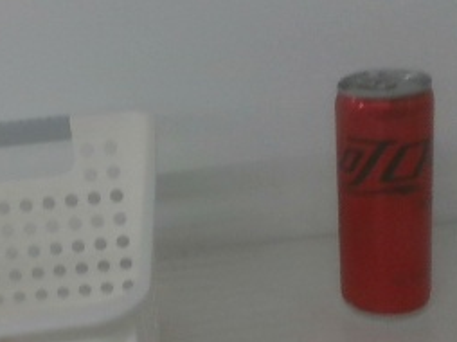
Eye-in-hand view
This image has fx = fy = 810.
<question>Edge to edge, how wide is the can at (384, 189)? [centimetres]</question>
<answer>Roughly 5.3 centimetres.</answer>
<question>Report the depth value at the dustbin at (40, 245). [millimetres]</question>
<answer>Roughly 544 millimetres.</answer>
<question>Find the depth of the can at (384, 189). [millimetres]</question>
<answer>Roughly 466 millimetres.</answer>
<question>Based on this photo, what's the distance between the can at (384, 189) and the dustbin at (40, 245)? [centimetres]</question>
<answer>Roughly 22.6 centimetres.</answer>
